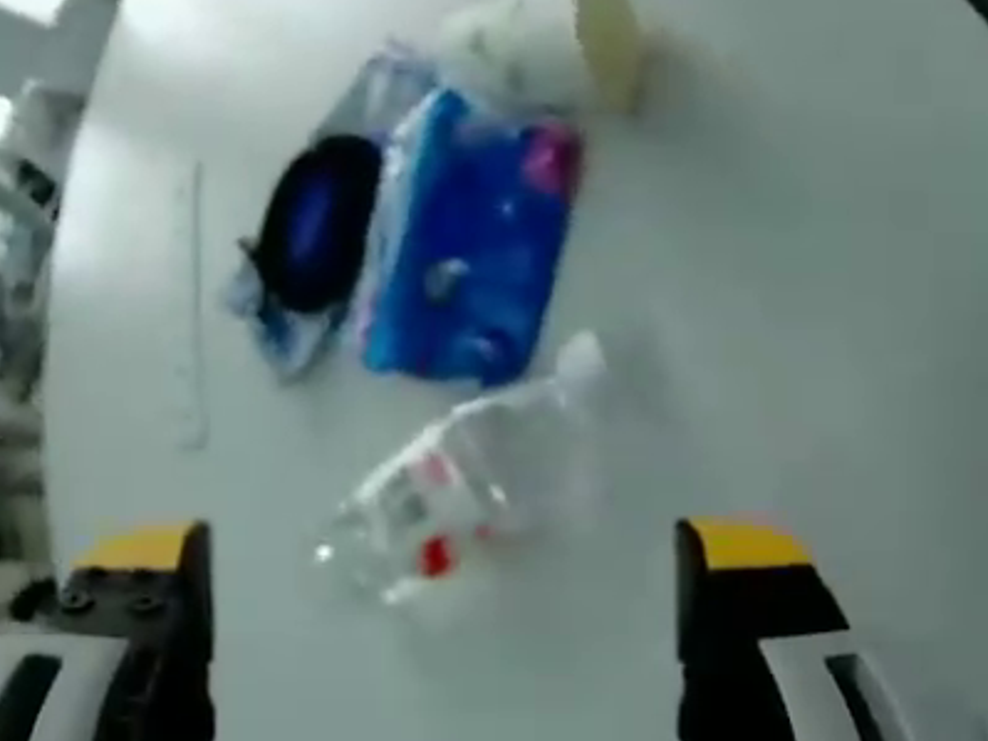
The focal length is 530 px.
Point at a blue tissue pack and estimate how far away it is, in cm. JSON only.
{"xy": [479, 187], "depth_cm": 23.0}
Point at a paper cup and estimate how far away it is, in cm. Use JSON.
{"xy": [555, 43], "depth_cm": 18.8}
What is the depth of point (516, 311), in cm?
22.9
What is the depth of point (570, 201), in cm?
23.3
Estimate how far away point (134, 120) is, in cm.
67.8
